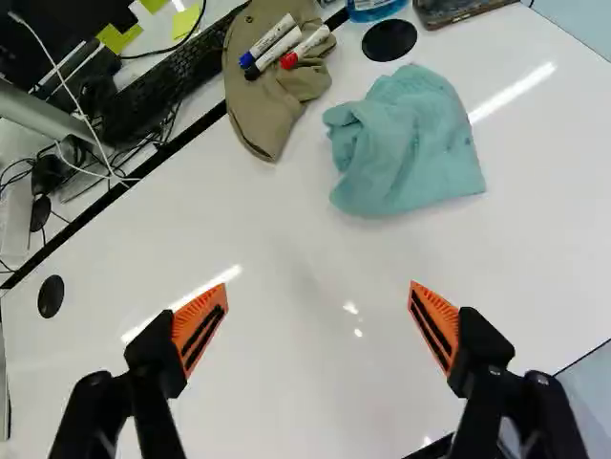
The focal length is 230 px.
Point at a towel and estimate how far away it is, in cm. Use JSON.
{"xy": [407, 147], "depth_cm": 29.2}
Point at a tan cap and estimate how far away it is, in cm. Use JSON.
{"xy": [258, 119], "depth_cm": 39.2}
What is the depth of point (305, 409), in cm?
29.5
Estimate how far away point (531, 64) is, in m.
0.314
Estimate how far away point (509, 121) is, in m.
0.306
